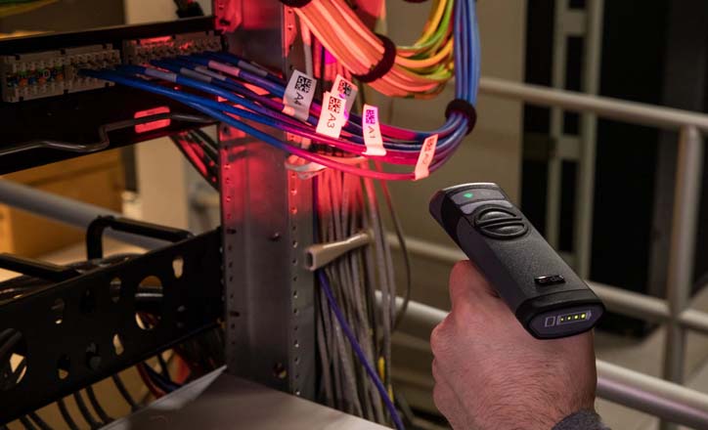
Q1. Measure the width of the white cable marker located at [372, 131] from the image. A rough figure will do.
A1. 2 cm

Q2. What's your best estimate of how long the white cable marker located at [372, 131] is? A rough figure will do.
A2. 5 cm

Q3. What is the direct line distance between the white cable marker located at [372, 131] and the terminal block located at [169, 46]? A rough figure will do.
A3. 21 cm

